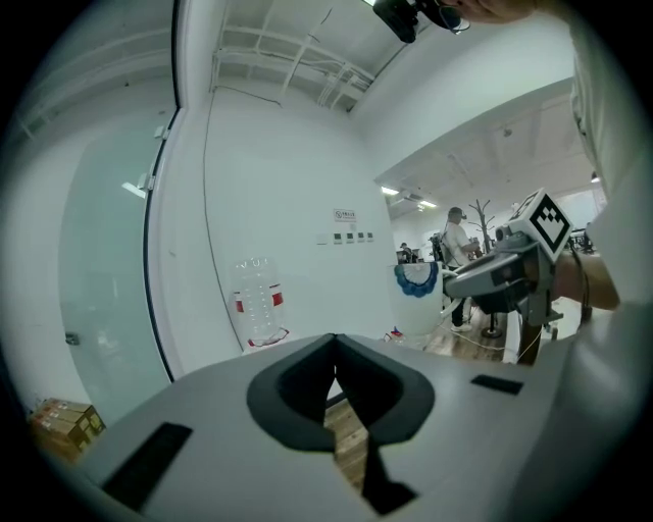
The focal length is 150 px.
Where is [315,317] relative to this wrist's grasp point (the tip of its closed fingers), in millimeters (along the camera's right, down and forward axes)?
(-99, 376, 1001)

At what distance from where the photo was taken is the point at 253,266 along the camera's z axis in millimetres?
686

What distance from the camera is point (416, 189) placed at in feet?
14.455

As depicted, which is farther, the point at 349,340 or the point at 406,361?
the point at 349,340

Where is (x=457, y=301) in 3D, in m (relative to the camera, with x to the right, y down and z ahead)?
(0.180, 0.057, 0.173)

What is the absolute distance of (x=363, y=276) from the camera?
4.570 feet

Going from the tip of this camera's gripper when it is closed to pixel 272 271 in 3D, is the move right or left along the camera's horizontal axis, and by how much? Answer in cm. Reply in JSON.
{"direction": "left", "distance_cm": 28.7}

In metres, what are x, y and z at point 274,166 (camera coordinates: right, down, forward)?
(-0.415, -0.737, 1.063)

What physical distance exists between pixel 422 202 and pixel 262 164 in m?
5.119

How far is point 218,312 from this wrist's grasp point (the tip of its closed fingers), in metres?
0.983

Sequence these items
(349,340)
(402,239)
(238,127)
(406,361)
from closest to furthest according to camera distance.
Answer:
1. (406,361)
2. (349,340)
3. (238,127)
4. (402,239)

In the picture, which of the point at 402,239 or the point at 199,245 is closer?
the point at 199,245

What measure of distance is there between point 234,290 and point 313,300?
58.5 cm

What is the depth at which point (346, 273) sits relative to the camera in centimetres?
129.6

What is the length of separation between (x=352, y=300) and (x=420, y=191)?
5.138 m

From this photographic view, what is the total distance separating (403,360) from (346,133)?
2179 mm

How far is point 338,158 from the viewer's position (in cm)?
140.9

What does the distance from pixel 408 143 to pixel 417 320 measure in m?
1.731

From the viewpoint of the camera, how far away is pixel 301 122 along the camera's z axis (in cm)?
123.5

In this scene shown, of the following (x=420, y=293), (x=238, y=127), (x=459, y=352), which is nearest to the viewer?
(x=420, y=293)

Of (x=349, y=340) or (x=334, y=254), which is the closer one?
(x=349, y=340)

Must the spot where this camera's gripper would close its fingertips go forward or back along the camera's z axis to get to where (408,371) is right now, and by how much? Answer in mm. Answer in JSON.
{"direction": "back", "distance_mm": 55}

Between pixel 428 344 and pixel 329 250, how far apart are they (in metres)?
1.595

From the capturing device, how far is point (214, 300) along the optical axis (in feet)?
2.572

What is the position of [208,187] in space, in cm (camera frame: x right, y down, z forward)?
(-78.7, -48.5, 80.9)

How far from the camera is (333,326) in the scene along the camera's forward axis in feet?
3.862

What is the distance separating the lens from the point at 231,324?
81.4cm
